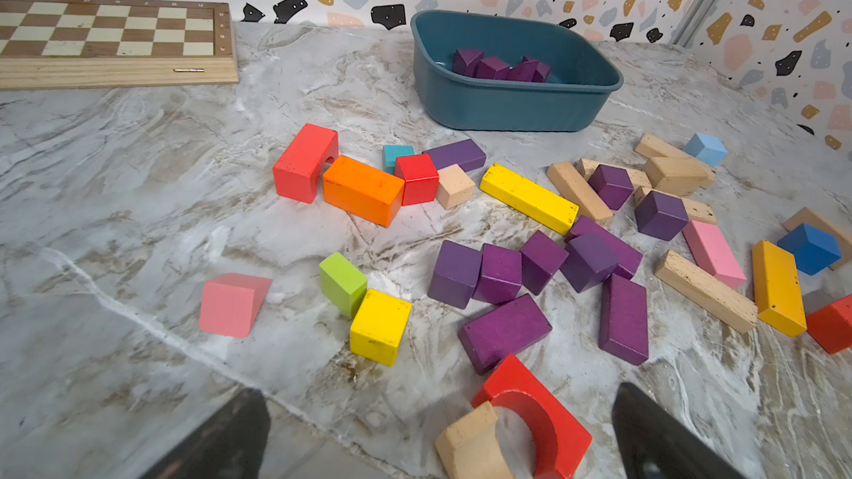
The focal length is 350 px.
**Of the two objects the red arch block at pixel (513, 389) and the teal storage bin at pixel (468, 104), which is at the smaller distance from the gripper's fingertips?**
red arch block

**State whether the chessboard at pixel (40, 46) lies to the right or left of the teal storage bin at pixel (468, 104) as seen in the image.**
left

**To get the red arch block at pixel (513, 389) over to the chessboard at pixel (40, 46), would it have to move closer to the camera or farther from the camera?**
farther

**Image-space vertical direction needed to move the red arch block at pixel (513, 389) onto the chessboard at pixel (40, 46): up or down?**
up

